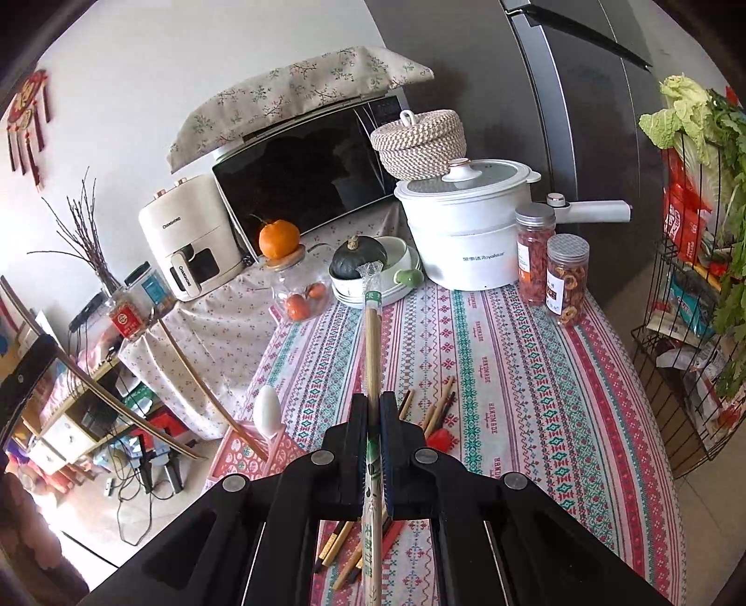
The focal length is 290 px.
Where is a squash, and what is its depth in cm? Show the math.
Pixel: (361, 249)
Endpoints: (329, 270), (382, 244)
Size in pixels = √((382 - 329)² + (270 - 244)²) = 59 px
Real size ≈ 10.3 cm
Depth = focal length · real size / size in pixels = 290 · 10.3 / 59 = 50.6 cm
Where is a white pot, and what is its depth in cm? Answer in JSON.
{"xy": [459, 213], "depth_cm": 35.6}
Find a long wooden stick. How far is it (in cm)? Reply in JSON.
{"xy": [239, 430], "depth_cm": 26.3}
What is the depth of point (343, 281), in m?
0.476
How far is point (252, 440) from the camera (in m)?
0.261
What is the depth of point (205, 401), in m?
0.686
